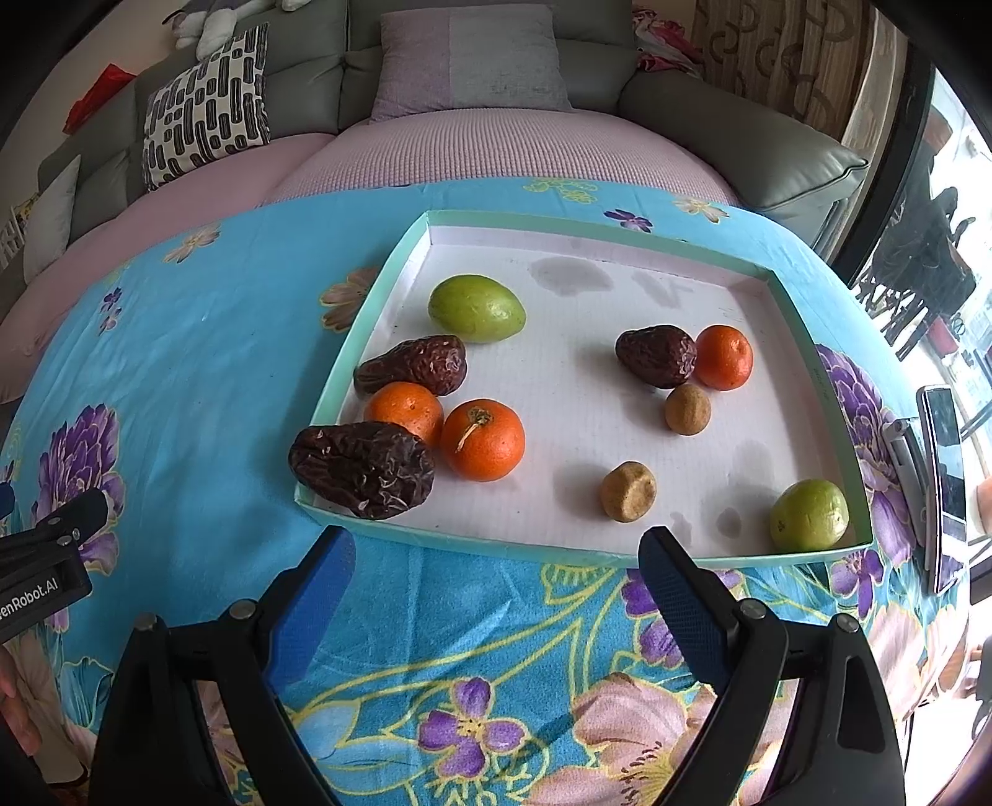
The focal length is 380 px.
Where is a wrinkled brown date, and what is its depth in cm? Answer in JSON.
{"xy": [373, 469], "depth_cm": 12.6}
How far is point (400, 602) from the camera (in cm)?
14.4
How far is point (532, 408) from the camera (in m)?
0.196
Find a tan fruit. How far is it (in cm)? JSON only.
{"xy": [687, 407], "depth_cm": 17.3}
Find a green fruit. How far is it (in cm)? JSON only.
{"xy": [470, 306], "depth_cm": 19.2}
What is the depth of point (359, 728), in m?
0.111
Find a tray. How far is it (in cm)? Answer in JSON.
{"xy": [587, 284], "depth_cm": 25.3}
